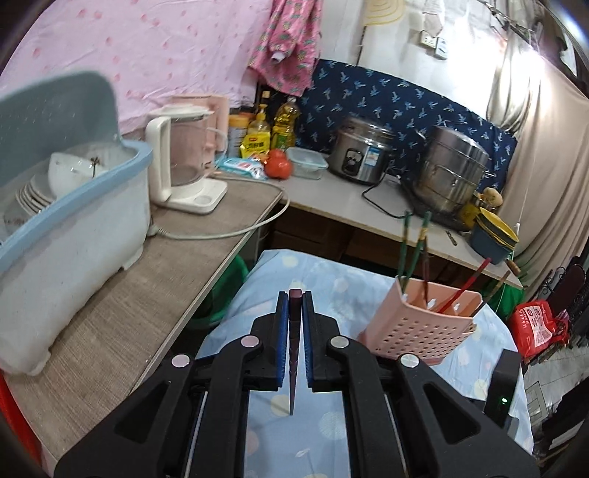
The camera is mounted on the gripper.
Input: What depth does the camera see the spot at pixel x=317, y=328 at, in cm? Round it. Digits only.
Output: 9
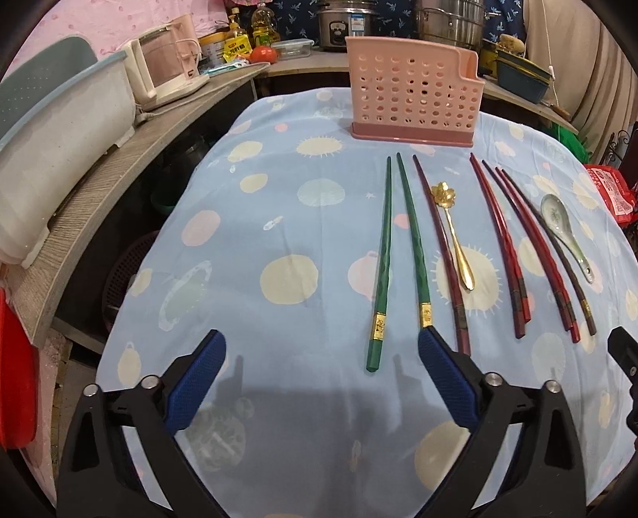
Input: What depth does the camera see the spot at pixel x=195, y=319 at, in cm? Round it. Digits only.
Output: 17
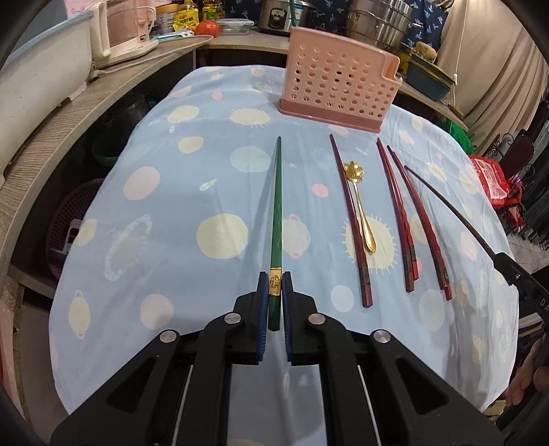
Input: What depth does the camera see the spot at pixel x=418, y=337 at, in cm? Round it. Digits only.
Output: 15
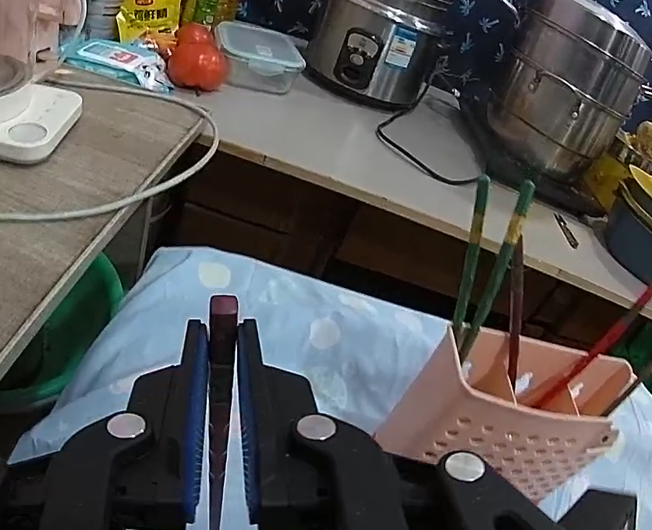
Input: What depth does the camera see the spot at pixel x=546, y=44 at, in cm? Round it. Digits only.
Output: 71
